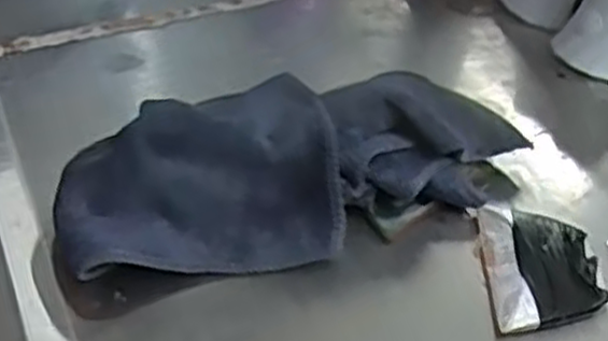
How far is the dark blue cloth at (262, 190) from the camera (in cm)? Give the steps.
Opposite edges: (55, 235), (531, 142)
Actual size ≈ 26.2 cm
Size in the image = √((531 − 55)² + (235 − 142)²) = 485 px
Focal length ≈ 830 px
Depth = focal length × actual size / size in the image = 830 × 26.2 / 485 = 44.8 cm
